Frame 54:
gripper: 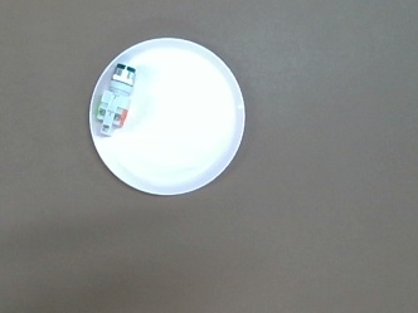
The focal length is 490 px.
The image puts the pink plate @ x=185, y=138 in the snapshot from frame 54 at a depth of 60.0 centimetres.
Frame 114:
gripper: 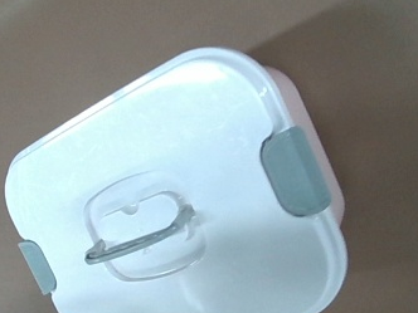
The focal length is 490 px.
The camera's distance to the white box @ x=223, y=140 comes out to 38.8 centimetres.
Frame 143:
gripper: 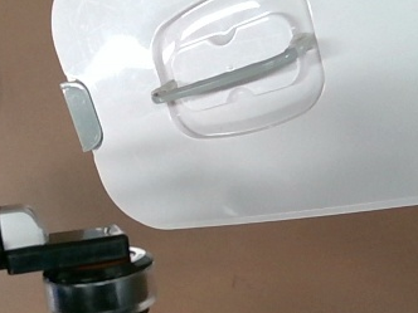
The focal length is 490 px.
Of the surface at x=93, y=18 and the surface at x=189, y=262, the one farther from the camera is the surface at x=189, y=262.
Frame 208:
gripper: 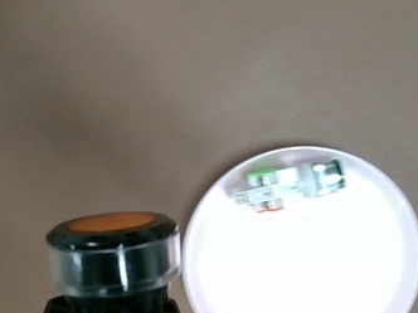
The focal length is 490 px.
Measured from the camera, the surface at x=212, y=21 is 39.1 centimetres away.
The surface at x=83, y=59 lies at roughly 39.2 centimetres from the camera.
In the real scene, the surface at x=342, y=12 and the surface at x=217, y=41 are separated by 9.7 centimetres, point to point.
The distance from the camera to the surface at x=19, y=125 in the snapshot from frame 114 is 69.6 centimetres.
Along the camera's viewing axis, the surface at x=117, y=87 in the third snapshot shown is 41.3 centimetres out.
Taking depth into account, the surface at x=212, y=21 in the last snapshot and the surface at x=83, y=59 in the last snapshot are 10.6 centimetres apart.
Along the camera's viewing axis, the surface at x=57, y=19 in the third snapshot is 41.8 centimetres out.
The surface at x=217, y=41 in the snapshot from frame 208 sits 39.2 centimetres from the camera.
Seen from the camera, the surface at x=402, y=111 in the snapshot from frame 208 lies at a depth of 39.6 centimetres.
